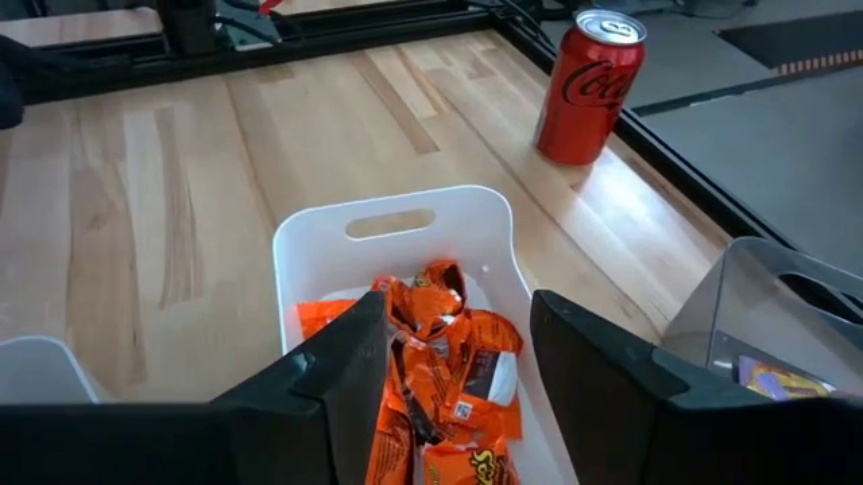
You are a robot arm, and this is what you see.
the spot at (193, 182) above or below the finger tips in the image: Above.
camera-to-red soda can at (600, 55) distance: 33 centimetres.
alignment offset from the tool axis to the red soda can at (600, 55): 12 centimetres to the right, 7 centimetres up.
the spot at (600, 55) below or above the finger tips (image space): Above.
